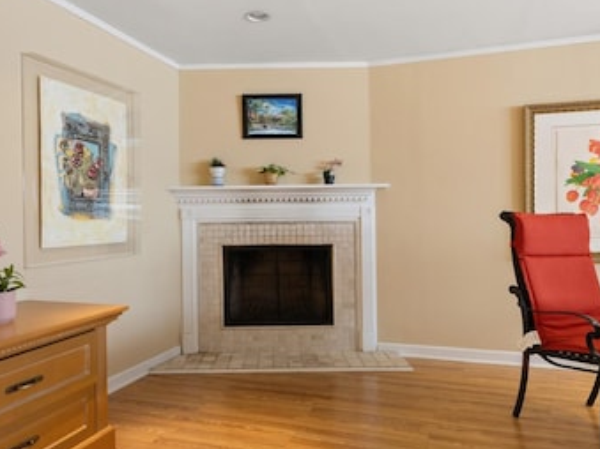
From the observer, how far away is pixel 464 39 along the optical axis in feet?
12.3

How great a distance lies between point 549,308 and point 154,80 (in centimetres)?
313

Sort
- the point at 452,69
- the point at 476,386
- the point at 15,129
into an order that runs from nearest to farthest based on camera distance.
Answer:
1. the point at 15,129
2. the point at 476,386
3. the point at 452,69

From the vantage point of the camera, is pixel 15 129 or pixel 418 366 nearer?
pixel 15 129

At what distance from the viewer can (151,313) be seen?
3742mm

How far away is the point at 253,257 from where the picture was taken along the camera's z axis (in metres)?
4.27

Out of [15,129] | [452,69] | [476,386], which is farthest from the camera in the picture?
[452,69]

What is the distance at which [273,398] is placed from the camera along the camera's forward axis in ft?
10.3

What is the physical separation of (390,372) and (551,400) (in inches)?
40.4

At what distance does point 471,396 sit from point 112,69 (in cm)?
315

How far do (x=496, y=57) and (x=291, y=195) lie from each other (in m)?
1.90

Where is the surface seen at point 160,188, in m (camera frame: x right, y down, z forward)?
(-1.11, -0.29, 3.93)

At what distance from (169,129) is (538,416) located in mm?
3239

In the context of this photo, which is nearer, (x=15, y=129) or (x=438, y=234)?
(x=15, y=129)

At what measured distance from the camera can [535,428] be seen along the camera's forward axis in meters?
2.74

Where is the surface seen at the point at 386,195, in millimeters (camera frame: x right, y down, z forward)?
(704, -243, 4185)

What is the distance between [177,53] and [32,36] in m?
1.37

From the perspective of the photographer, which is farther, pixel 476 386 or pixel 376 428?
pixel 476 386

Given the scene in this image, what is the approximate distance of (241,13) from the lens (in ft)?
10.3

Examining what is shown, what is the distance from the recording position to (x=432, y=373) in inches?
144

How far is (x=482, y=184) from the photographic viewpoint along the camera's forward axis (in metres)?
3.96

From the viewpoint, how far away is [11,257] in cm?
253

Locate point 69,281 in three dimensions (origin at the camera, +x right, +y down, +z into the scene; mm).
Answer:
(-1354, 336, 2909)
